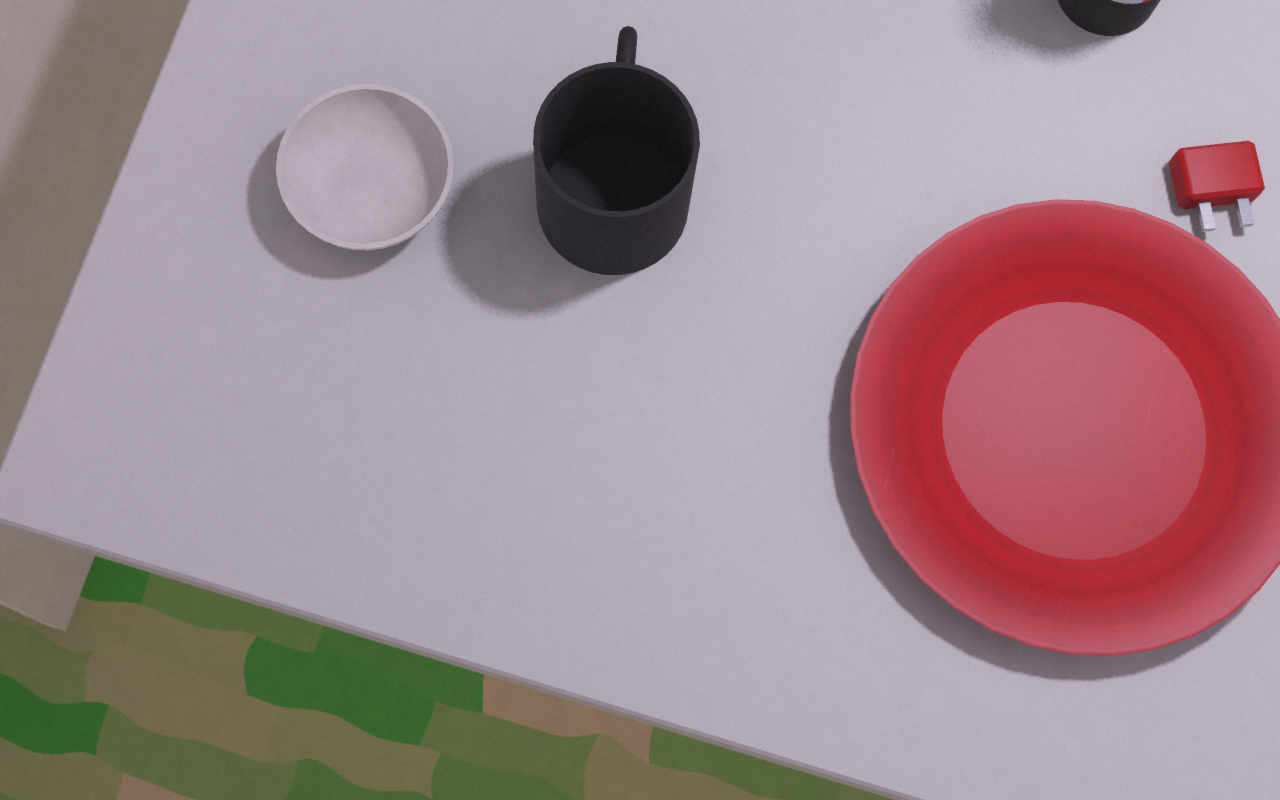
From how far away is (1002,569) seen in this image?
93.8cm

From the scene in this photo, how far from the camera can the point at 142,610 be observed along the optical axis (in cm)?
171.8

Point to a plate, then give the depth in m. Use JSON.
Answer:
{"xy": [1075, 426], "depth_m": 0.965}

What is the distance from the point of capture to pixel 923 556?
3.043ft

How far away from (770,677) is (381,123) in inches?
14.60

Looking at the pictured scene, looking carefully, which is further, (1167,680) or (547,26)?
(547,26)

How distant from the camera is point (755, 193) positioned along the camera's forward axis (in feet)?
3.273

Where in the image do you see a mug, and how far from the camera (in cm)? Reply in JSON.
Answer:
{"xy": [615, 164], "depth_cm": 99.5}

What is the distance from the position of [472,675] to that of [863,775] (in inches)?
33.27

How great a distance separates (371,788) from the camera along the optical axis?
5.521ft

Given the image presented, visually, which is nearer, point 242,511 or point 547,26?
point 242,511

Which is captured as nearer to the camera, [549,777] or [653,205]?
[653,205]

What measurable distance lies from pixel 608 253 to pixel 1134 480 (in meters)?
0.308

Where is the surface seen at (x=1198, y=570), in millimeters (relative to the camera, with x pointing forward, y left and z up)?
(938, -294, -90)

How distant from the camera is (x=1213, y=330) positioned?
97.4 centimetres

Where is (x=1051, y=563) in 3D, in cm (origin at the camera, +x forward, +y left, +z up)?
(94.4, -21.8, -8.7)

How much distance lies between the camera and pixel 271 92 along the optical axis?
1.003 meters

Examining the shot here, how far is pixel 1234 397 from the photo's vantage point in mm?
967

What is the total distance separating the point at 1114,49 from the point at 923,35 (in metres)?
0.111
